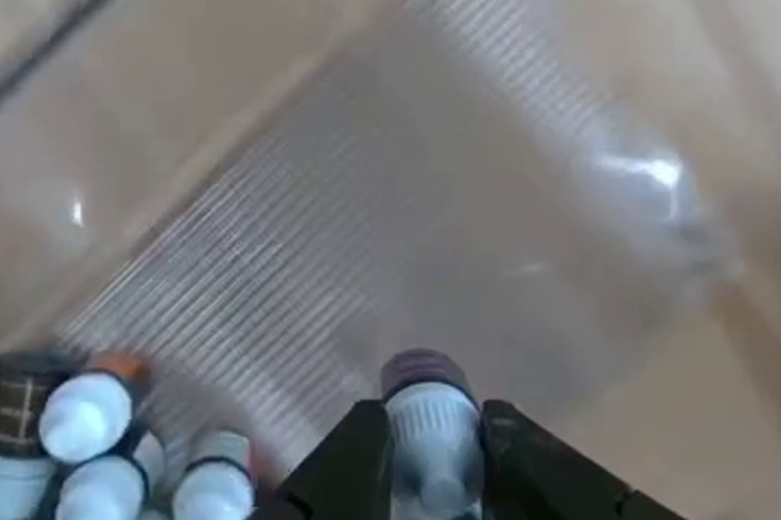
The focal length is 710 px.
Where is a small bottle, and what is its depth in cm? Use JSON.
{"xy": [86, 418], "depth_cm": 15.3}
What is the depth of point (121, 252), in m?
0.187
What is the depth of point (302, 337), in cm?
19.7
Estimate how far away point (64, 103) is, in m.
0.180
